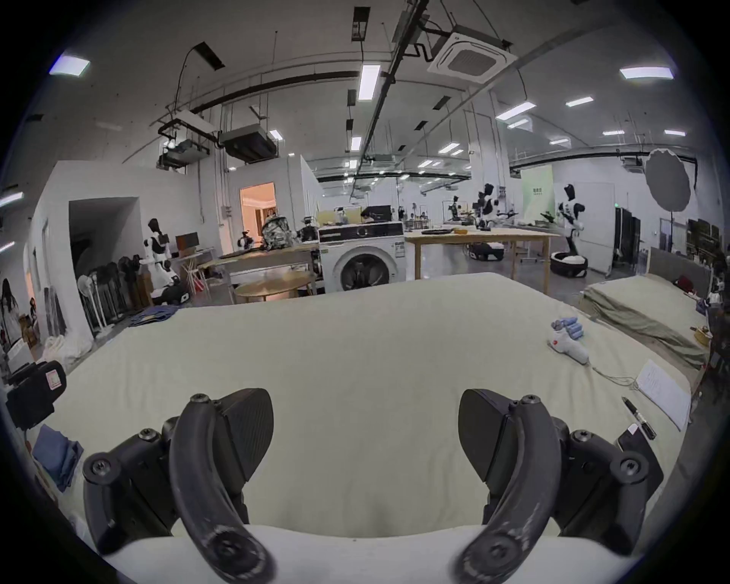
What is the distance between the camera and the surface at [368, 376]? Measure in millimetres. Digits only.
436
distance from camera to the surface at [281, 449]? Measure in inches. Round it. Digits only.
11
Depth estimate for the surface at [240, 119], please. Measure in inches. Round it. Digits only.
189
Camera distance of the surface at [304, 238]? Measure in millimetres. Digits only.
2719
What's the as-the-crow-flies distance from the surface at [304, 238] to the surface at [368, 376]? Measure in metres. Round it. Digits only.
2.57
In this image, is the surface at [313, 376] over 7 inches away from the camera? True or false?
true
